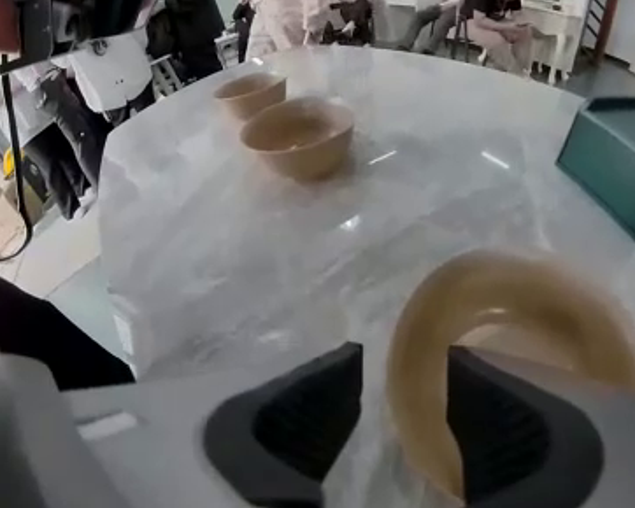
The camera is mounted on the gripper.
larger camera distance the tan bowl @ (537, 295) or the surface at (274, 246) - The surface at (274, 246)
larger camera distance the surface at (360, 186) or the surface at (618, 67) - The surface at (618, 67)
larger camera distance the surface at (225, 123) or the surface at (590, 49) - The surface at (590, 49)
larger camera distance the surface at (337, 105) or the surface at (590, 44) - The surface at (590, 44)
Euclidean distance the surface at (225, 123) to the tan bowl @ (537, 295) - 47.4 centimeters
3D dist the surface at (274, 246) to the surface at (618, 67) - 604.4 centimeters
